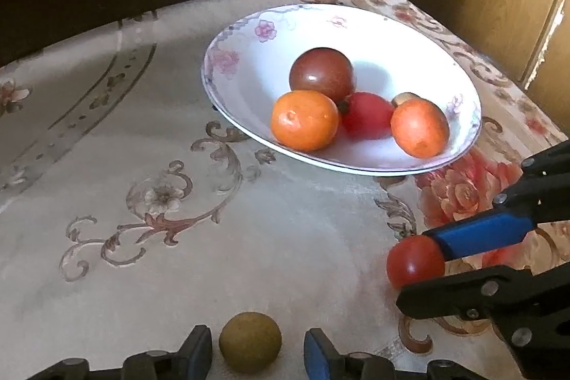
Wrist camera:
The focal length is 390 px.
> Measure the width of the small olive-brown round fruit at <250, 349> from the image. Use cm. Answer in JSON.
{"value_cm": 2.6}
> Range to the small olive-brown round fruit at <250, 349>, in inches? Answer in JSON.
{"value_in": 6.0}
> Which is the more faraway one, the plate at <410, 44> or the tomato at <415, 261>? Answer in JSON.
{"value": "plate"}
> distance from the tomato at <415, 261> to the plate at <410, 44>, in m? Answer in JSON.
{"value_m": 0.196}
